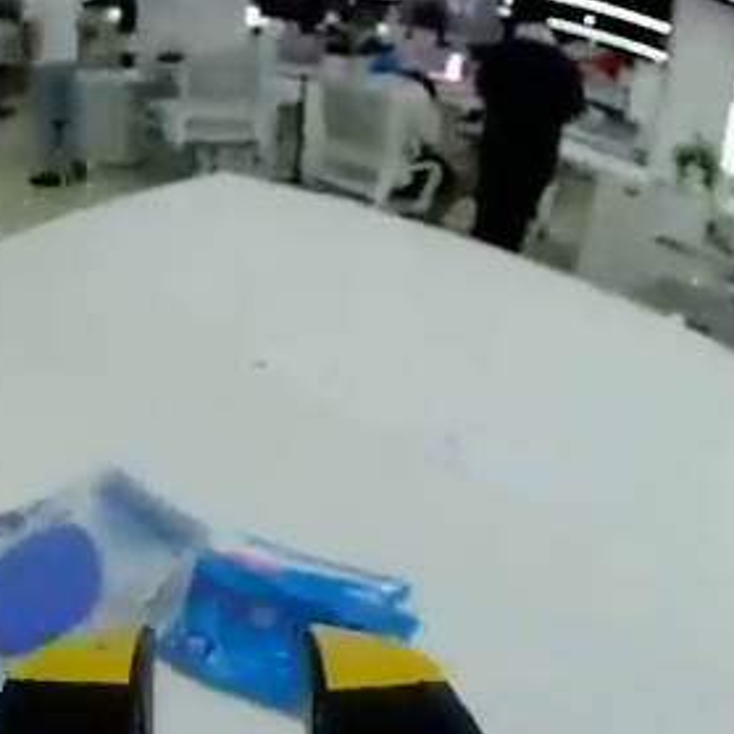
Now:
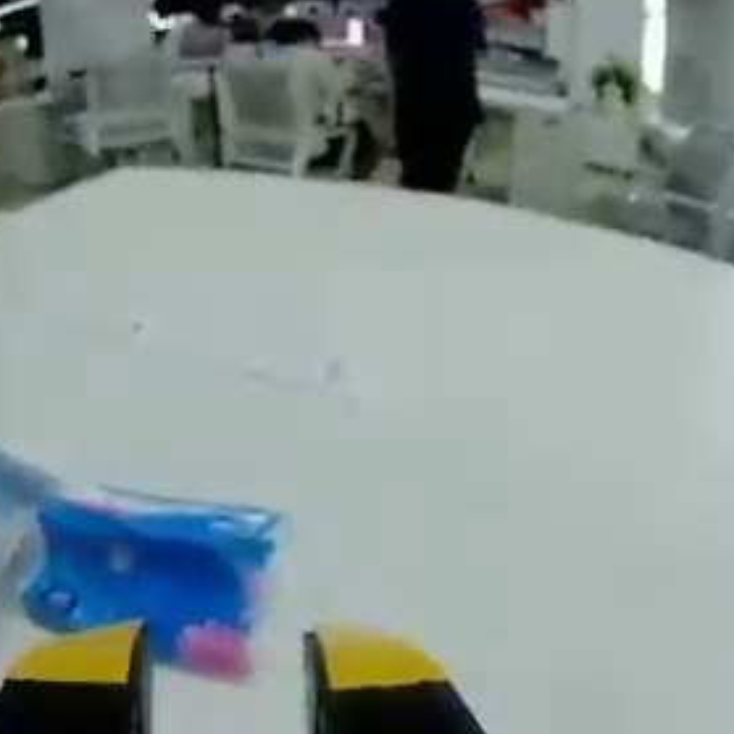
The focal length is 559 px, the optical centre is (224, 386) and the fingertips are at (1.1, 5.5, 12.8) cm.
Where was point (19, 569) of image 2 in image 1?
[158, 610]
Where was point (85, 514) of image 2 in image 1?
[239, 571]
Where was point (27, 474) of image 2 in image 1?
[165, 512]
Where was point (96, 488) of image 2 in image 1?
[237, 536]
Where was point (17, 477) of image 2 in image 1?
[154, 514]
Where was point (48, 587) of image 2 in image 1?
[186, 632]
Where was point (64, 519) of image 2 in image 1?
[218, 572]
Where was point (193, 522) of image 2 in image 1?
[327, 584]
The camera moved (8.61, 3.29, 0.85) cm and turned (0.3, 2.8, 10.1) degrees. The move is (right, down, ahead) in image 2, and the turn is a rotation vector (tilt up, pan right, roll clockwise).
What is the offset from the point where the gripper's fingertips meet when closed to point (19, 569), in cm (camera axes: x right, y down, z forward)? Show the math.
Match in image 1: (158, 610)
Lens distortion: too large to triangulate
Estimated depth ≈ 29.8 cm
Right of the camera ≈ -12.0 cm
Down from the camera ≈ 10.7 cm
From the fingertips = (right, down, depth) - fingertips = (-12.0, 10.7, 29.8) - (1.1, 5.5, 12.8) = (-13.1, 5.2, 17.0) cm
Is that point where the fingertips would close? no
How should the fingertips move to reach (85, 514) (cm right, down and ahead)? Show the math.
Match in image 1: (239, 571)
Lens distortion: small
With the camera's turn undone = (239, 571) rotated by (-0.3, -2.8, -10.1) degrees = (244, 571)
Disparity in x = 244 - 85 = 159 px
Pixels from centre = 244 - 224 = 20 px
Depth = (focal length * move right - pixels from centre * move ahead) / disparity = (559 * 8.61 - 20 * 0.85) / 159 = (4812.99 - 17) / 159 = 4795.99 / 159 = 30.2 cm
Right of the camera ≈ -7.8 cm
Down from the camera ≈ 7.2 cm
From the fingertips = (right, down, depth) - fingertips = (-7.8, 7.2, 30.2) - (1.1, 5.5, 12.8) = (-8.9, 1.7, 17.4) cm
Is that point where the fingertips would close? no
